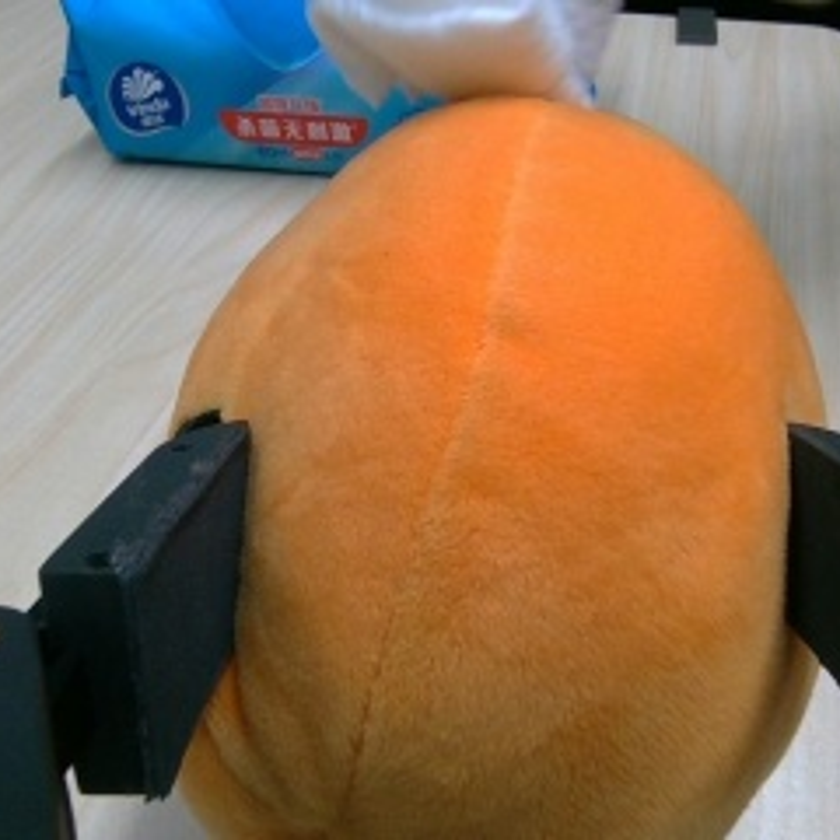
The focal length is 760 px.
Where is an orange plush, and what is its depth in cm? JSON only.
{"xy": [502, 351], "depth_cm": 7.3}
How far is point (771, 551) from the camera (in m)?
0.080
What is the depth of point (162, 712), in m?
0.065
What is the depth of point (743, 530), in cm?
7.7
